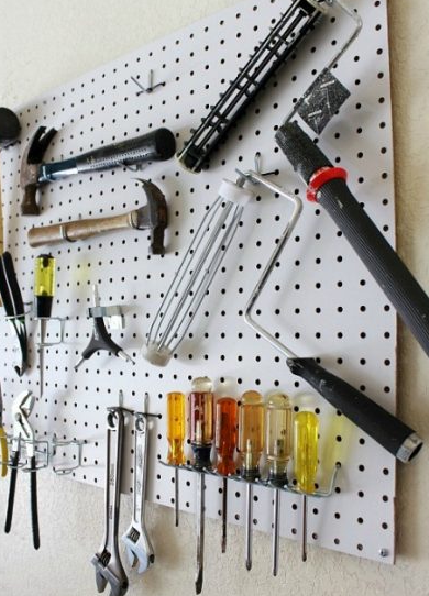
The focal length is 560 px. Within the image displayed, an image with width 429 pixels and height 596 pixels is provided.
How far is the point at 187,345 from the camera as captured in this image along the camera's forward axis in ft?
2.86

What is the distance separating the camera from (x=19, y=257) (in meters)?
1.19

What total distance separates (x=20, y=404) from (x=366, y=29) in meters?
0.88

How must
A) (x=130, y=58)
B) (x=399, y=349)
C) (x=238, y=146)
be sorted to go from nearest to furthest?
(x=399, y=349) < (x=238, y=146) < (x=130, y=58)

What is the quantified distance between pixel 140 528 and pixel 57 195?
2.10ft

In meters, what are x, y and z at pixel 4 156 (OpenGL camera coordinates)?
(-0.47, 0.32, -1.27)

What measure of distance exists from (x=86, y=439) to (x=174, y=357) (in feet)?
0.86

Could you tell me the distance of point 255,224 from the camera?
0.81 meters

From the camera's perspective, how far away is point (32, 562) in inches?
45.4

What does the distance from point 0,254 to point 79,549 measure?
0.61 m

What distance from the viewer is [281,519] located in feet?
2.46

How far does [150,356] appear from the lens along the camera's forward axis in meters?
0.86

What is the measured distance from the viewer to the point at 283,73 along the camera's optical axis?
2.58 ft

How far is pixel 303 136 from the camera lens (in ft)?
2.26

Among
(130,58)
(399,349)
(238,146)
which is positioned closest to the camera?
(399,349)

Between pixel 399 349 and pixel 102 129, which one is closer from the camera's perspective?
pixel 399 349

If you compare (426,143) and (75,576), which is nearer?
(426,143)

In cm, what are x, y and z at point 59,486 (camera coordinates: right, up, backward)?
(-31, -37, -111)

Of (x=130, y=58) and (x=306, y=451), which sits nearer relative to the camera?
(x=306, y=451)

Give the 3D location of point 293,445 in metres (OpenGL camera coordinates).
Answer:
(0.10, -0.19, -0.73)

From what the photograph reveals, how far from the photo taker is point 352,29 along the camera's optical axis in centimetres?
72

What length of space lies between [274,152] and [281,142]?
0.28 feet

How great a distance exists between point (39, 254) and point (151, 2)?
0.52 meters
